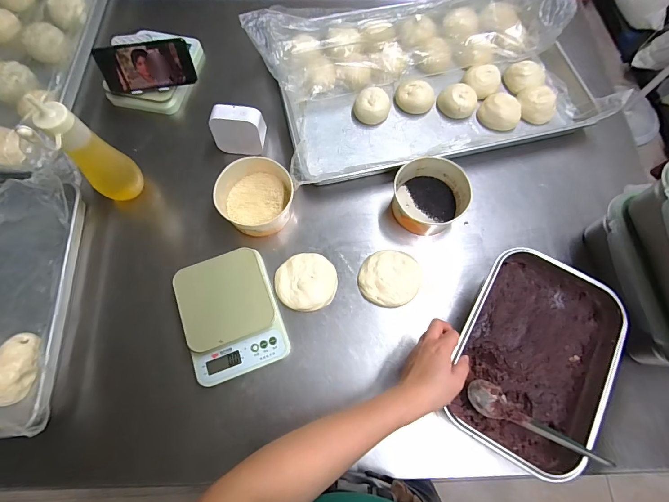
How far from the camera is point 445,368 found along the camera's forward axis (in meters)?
0.44

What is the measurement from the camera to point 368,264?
1.946ft

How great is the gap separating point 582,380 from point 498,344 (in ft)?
0.40

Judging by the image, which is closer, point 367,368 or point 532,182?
point 367,368

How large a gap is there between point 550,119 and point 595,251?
31.9 centimetres

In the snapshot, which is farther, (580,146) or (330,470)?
(580,146)

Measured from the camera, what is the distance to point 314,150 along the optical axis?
0.69 metres

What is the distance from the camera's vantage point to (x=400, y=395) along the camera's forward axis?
409mm

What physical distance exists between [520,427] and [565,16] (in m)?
0.82

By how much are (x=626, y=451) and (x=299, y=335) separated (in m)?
0.53

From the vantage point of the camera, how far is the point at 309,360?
0.55 metres

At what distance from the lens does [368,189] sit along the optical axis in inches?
26.10

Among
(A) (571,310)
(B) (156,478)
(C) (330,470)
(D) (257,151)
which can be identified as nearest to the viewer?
(C) (330,470)

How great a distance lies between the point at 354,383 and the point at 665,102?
101.05 inches

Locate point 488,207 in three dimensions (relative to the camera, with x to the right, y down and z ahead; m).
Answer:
(0.304, -0.086, 0.664)

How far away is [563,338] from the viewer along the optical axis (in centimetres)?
52.1

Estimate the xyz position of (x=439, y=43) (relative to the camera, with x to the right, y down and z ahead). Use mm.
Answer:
(230, -455, 741)

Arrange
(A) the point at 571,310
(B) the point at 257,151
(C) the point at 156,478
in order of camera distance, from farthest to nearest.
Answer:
(B) the point at 257,151 > (A) the point at 571,310 > (C) the point at 156,478

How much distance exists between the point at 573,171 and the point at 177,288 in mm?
805

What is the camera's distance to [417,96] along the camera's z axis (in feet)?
2.30

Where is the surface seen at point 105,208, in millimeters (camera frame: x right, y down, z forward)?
(-454, -85, 669)

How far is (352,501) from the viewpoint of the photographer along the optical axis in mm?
361
